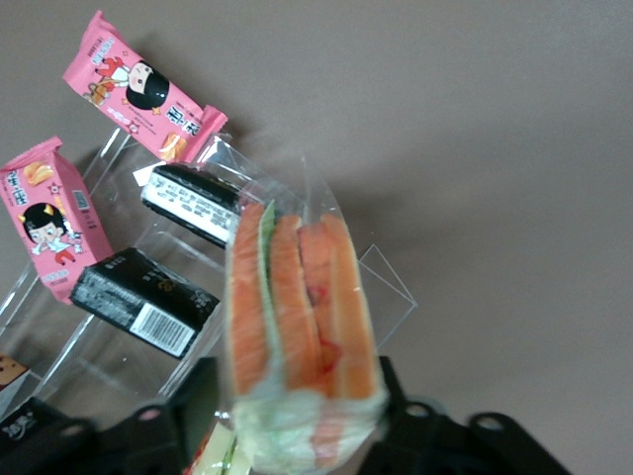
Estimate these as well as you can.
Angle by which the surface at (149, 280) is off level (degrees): 86
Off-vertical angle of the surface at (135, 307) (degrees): 86
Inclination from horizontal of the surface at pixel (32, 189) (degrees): 1
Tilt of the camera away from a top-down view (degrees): 10
